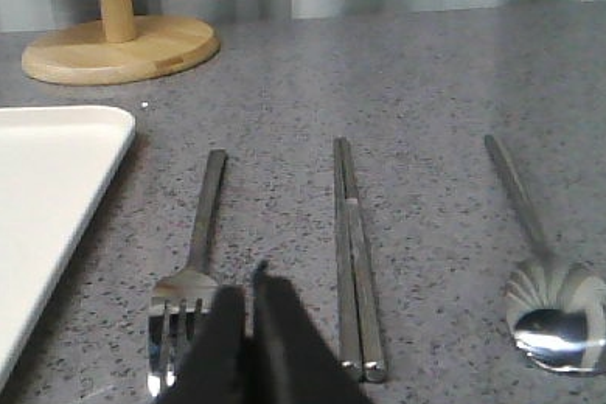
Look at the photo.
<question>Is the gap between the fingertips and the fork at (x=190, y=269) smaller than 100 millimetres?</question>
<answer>No.</answer>
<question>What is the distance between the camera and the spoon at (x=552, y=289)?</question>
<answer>It's 266 millimetres away.</answer>
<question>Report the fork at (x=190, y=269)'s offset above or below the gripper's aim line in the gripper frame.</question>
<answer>In the gripper's own frame, the vertical correction needed to align with the fork at (x=190, y=269) is 87 millimetres down.</answer>
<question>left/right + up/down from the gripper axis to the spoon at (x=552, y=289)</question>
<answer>It's 104 millimetres to the right and 74 millimetres down in the gripper's frame.</answer>
